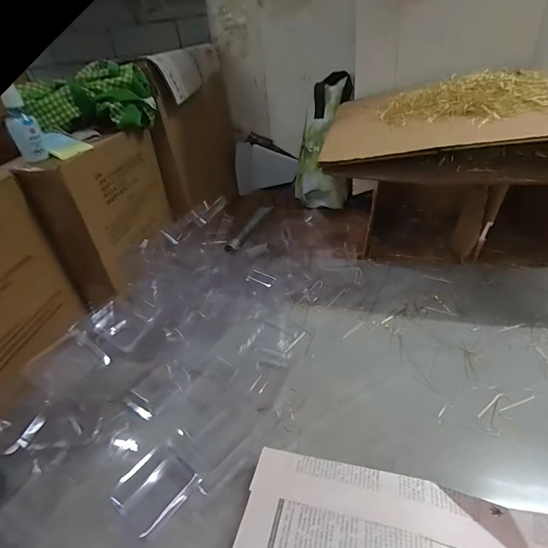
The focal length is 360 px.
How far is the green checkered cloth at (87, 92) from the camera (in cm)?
63.9
